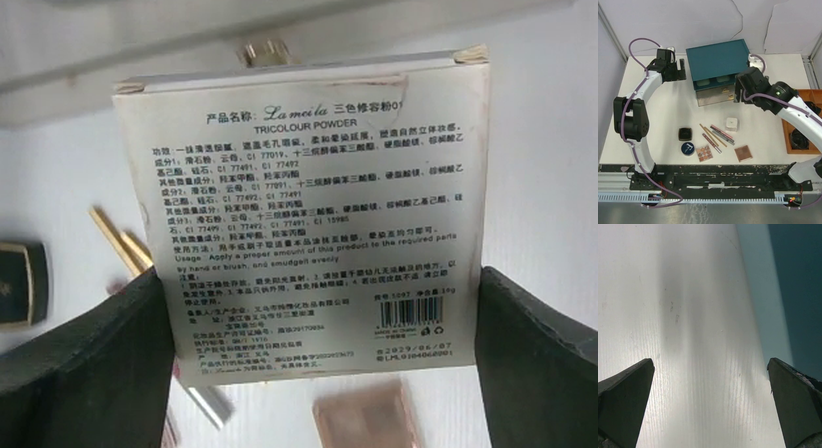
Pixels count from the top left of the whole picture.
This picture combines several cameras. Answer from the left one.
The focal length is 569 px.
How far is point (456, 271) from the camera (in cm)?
13.2
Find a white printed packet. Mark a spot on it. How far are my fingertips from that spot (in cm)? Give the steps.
Where the fingertips would meet: pixel (326, 276), depth ≈ 15.0 cm
White printed packet: pixel (306, 236), depth ≈ 12.8 cm
Ahead = object depth - fingertip depth = 12.8 - 15.0 = -2.2 cm
Right of the fingertips ≈ -0.4 cm
Down from the fingertips ≈ -1.1 cm
Straight-line distance = √(ahead² + right² + down²) = √((-2.2)² + (-0.4)² + (-1.1)²) = 2.5 cm
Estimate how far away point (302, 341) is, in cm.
14.0
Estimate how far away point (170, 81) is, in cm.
11.5
